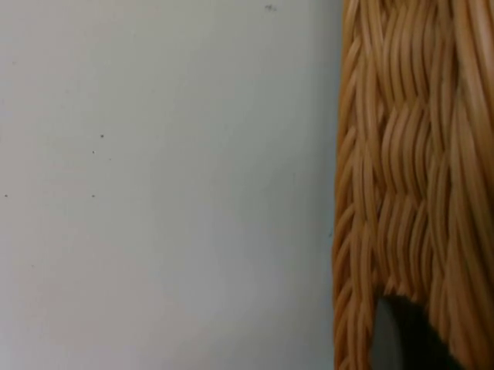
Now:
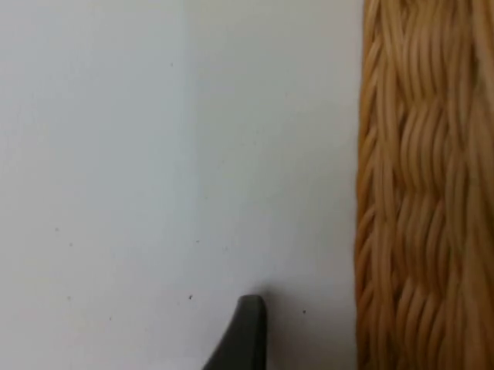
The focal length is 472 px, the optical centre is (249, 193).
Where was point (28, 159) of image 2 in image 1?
out of view
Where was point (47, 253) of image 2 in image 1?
out of view
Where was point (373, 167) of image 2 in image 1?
moved
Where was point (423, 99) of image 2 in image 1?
moved
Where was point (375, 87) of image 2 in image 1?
moved
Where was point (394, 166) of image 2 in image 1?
moved
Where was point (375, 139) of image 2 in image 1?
moved
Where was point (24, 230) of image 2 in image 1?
out of view
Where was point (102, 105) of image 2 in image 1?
out of view
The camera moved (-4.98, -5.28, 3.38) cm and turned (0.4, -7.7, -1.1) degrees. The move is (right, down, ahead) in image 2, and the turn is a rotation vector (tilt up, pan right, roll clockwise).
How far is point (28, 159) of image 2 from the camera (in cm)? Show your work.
Match in image 1: out of view, so can't triangulate
Depth by eye ≈ 10.7 cm
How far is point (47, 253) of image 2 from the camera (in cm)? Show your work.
Match in image 1: out of view, so can't triangulate
Depth by eye ≈ 11.1 cm
